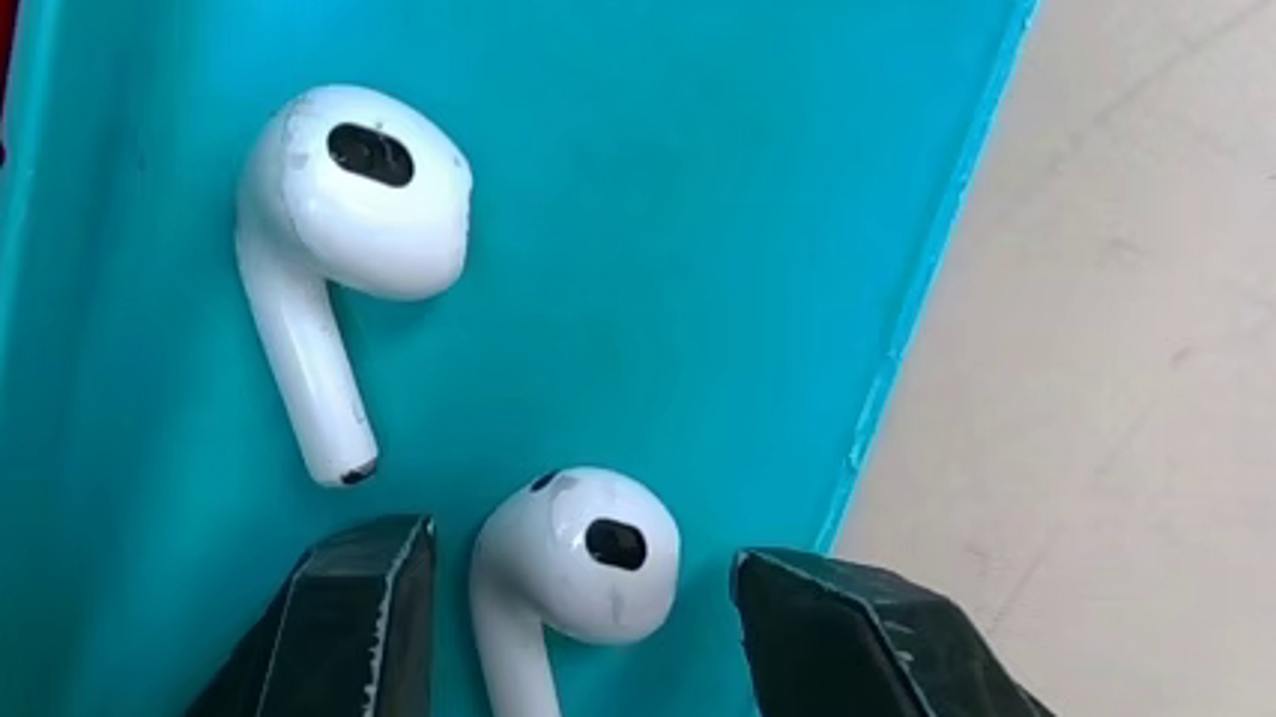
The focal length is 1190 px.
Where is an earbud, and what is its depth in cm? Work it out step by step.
Position in the image: (357, 189)
Edge pixels: (279, 387), (403, 105)
Size in the image = √((403 − 279)² + (387 − 105)²) = 308 px
Physical size ≈ 2.3 cm
Distance = focal length × physical size / size in the image = 1190 × 2.3 / 308 = 8.9 cm
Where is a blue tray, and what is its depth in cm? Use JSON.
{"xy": [709, 25], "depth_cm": 9.6}
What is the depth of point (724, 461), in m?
0.105
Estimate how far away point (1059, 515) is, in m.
0.117
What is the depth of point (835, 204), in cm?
10.2
